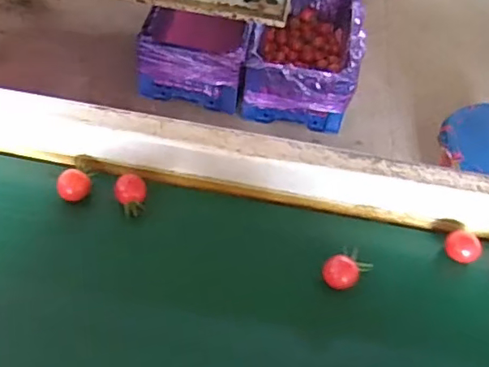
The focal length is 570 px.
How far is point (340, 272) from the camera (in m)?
0.484
